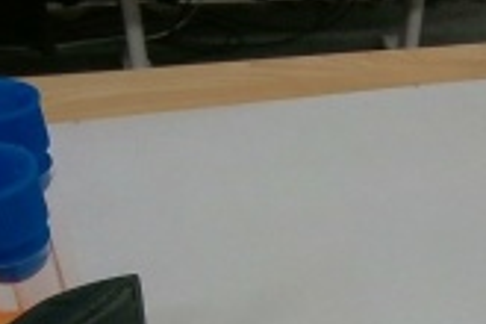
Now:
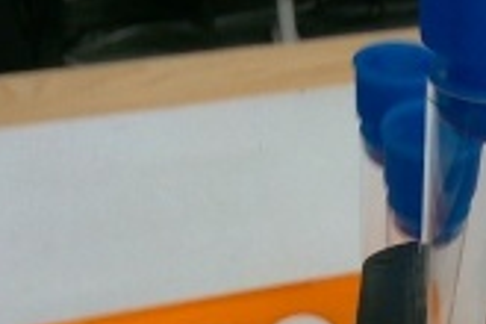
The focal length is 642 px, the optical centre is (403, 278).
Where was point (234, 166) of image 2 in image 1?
out of view
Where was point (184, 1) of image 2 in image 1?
[20, 24]
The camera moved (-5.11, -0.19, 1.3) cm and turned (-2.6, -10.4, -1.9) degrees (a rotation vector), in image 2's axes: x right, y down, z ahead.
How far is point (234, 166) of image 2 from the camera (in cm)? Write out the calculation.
Match in image 1: out of view, so can't triangulate
Estimated depth ≈ 28.9 cm
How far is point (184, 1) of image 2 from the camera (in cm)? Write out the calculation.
Match in image 1: (20, 24)
Lens distortion: too large to triangulate
Estimated depth ≈ 152.6 cm
